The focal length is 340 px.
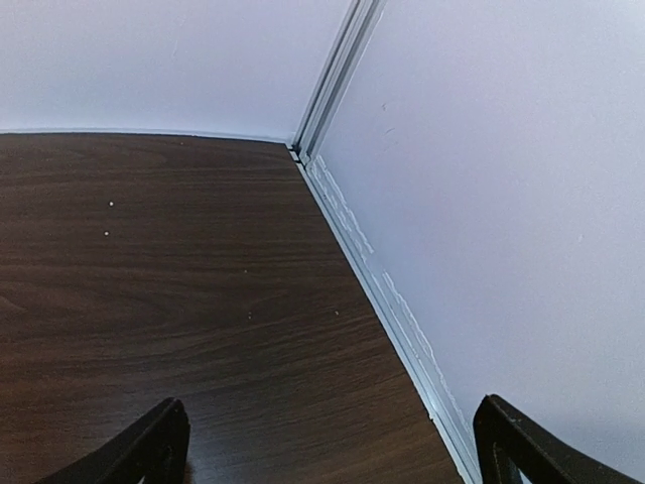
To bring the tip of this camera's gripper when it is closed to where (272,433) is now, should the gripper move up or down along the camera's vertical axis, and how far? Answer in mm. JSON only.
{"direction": "down", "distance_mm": 69}

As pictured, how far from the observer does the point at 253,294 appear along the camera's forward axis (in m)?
0.267

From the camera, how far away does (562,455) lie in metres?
0.053

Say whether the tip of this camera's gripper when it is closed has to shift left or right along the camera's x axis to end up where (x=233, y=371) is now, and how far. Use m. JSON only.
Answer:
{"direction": "left", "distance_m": 0.066}

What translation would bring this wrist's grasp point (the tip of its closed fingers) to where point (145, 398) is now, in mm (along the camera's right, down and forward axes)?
(-114, 44, 83)

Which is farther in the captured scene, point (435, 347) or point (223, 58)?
point (223, 58)

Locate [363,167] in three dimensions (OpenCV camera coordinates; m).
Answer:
(0.043, -0.086, 0.403)

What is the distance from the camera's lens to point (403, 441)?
0.220 m

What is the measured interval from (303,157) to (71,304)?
349 mm

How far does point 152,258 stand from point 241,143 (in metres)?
0.219

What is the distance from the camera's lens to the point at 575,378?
0.630ft

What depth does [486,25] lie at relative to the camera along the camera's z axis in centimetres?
24.8

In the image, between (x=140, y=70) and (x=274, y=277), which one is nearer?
(x=274, y=277)

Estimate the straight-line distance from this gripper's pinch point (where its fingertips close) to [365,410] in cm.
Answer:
15.7

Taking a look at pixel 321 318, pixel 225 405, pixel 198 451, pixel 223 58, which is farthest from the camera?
pixel 223 58

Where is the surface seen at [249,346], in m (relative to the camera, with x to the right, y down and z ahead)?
(-0.056, 0.076, 0.233)

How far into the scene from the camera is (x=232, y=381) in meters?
0.209

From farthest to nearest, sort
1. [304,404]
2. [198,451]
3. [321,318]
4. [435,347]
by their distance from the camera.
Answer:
[435,347] → [321,318] → [304,404] → [198,451]

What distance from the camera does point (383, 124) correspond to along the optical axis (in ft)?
1.212

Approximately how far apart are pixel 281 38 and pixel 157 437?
41.9cm

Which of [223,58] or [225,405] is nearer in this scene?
[225,405]

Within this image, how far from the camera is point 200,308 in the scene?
23.9cm

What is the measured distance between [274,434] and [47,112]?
0.419m

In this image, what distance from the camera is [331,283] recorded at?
308 mm

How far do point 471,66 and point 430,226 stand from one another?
0.521 feet

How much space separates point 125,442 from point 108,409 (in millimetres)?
139

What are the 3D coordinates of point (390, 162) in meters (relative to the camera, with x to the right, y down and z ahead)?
(0.069, -0.084, 0.363)
